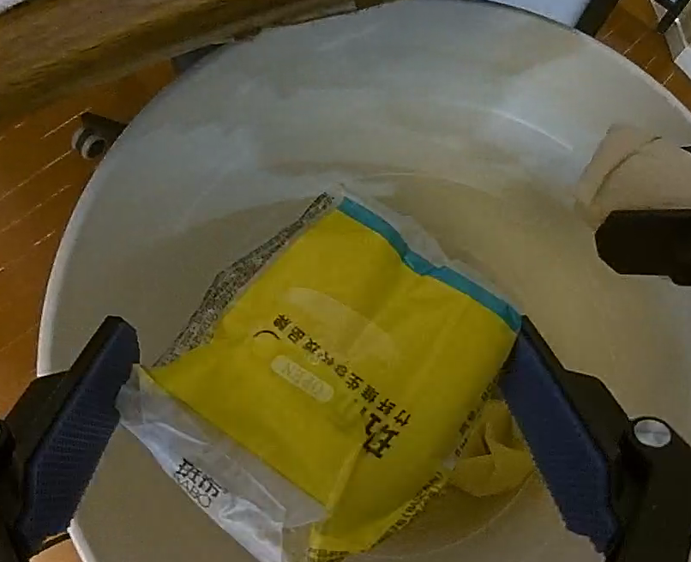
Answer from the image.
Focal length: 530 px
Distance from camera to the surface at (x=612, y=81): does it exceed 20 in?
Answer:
no
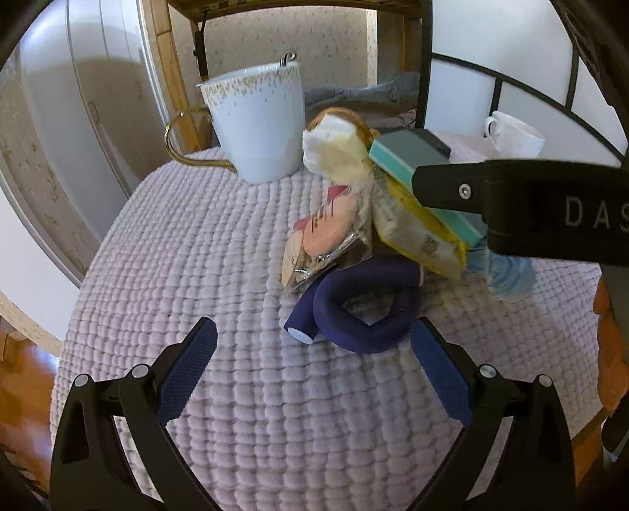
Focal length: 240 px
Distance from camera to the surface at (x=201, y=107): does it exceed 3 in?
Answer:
yes
